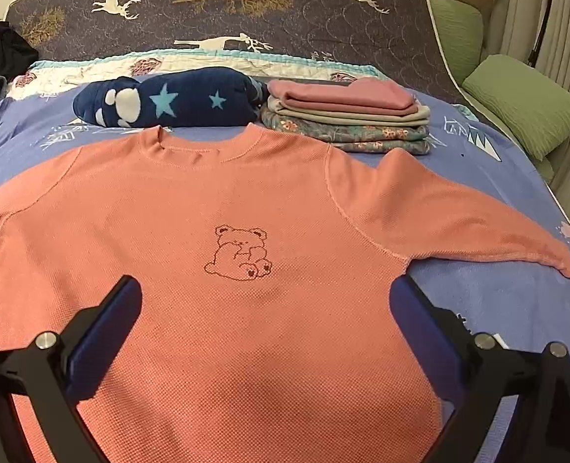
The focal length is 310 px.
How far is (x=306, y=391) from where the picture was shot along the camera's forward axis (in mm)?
164

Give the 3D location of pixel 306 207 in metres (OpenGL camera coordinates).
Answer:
(0.019, 0.022, -0.275)

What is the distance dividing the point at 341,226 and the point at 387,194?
0.214 feet

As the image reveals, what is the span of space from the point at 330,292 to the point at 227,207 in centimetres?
11.8

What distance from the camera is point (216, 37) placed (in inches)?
31.32

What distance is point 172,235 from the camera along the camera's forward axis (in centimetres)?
23.8

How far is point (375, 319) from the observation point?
199 millimetres

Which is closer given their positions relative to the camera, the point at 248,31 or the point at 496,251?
the point at 496,251

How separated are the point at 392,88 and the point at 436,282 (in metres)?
0.304

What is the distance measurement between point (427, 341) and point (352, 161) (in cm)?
27.2

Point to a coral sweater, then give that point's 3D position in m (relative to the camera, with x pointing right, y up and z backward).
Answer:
[214, 232], at (-0.057, -0.002, -0.245)

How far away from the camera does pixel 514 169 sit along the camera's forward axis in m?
0.458

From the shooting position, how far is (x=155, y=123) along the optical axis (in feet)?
1.439

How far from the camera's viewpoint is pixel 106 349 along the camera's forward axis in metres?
0.078

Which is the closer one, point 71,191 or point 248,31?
point 71,191

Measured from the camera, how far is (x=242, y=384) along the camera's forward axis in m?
0.165

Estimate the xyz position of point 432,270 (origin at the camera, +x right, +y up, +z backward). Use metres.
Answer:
(0.126, -0.036, -0.238)

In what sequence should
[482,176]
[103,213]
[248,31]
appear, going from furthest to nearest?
[248,31] > [482,176] > [103,213]

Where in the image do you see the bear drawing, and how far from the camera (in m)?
(239,254), 0.233 m
